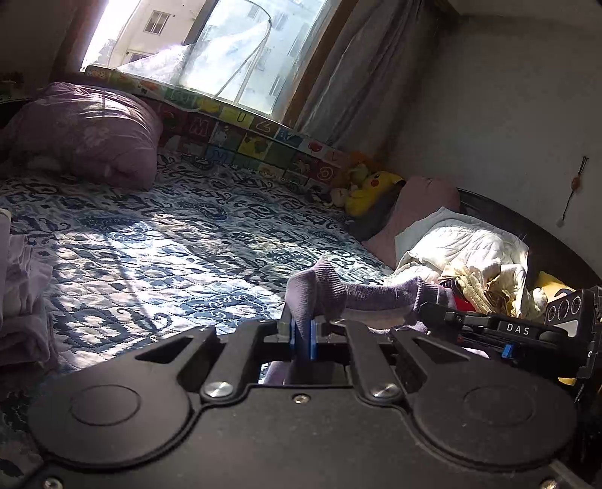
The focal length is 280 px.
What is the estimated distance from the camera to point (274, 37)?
4.254ft

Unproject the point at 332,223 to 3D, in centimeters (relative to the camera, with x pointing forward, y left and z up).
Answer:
(157.5, -16.9, 10.5)

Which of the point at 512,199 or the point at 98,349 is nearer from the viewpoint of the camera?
the point at 98,349

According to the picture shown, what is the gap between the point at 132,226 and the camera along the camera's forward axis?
2.301ft

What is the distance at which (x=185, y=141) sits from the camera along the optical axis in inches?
54.69

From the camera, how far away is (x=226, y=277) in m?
0.707

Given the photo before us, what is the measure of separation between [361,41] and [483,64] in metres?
0.806

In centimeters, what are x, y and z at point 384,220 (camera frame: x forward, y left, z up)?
(155.4, -46.7, 12.8)

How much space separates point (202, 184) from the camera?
4.289ft

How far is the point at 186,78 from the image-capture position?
1.222 metres

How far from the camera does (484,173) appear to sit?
1.242 metres

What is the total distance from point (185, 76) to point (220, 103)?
0.852ft

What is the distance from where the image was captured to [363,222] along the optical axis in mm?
1632

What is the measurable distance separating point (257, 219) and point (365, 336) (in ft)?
3.707

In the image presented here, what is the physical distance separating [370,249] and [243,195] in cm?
71.1

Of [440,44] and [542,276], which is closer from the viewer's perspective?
[542,276]

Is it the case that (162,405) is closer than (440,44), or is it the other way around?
(162,405)
